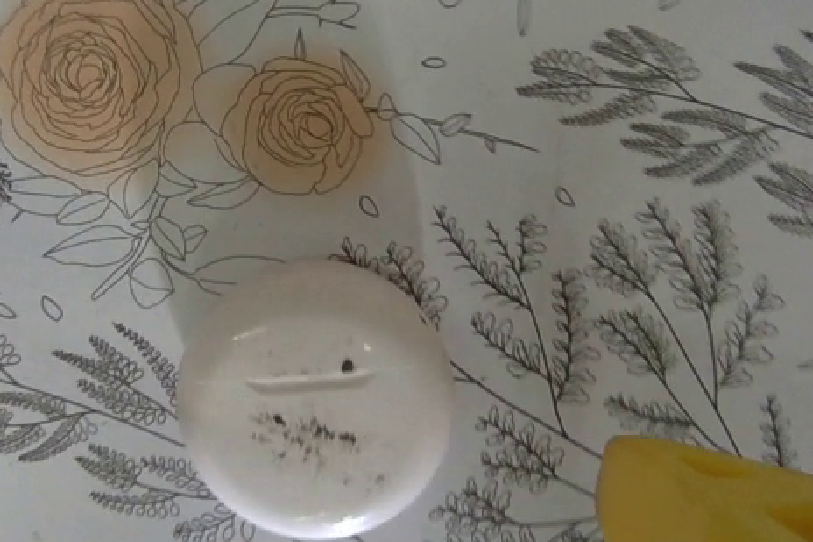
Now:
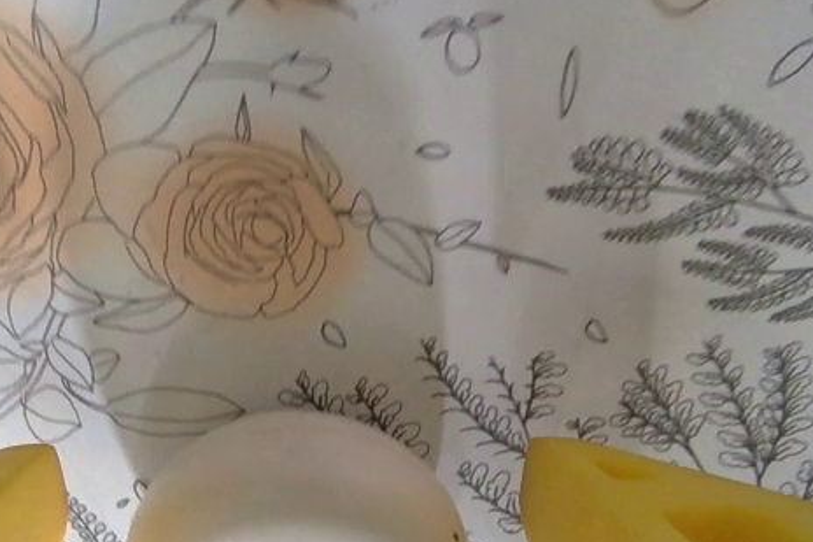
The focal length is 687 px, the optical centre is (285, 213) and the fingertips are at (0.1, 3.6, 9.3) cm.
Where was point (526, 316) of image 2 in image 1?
[512, 187]
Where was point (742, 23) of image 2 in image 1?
out of view
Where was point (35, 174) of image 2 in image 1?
[151, 89]
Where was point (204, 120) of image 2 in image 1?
[272, 46]
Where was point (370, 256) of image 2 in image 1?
[393, 143]
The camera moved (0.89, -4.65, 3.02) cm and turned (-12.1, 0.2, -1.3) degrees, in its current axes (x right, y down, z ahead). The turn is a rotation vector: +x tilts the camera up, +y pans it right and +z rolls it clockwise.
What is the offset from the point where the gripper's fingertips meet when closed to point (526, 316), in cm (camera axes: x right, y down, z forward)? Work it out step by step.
In image 1: (512, 187)
Lens distortion: small
With the camera's turn undone = (512, 187) rotated by (12.1, -0.2, 1.3) degrees = (518, 44)
Disparity in y = 44 - 316 = -272 px
Pixels from centre = 44 - 213 = -169 px
Depth = (focal length * move down - pixels from centre * move ahead) / disparity = (687 * (-4.65) - (-169) * 3.02) / (-272) = (-3194.55 - (-510.38)) / (-272) = -2684.17 / (-272) = 9.9 cm
Right of the camera = (x - centre x) * depth / focal length = (526 - 285) * 9.9 / 687 = 3.5 cm
Down from the camera = (y - centre y) * depth / focal length = (316 - 213) * 9.9 / 687 = 1.5 cm
From the fingertips = (right, down, depth) - fingertips = (3.5, 1.5, 9.9) - (0.1, 3.6, 9.3) = (3.4, -2.1, 0.6) cm
Between the fingers? maybe
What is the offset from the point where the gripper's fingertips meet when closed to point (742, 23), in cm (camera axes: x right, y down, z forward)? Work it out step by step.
In image 1: out of view, so can't triangulate
Estimated depth ~ 8.6 cm
Right of the camera = (x - centre x) * depth / focal length = (742 - 285) * 8.6 / 687 = 5.7 cm
Down from the camera = (y - centre y) * depth / focal length = (23 - 213) * 8.6 / 687 = -2.4 cm
From the fingertips = (right, down, depth) - fingertips = (5.7, -2.4, 8.6) - (0.1, 3.6, 9.3) = (5.6, -6.0, -0.7) cm
Between the fingers? no
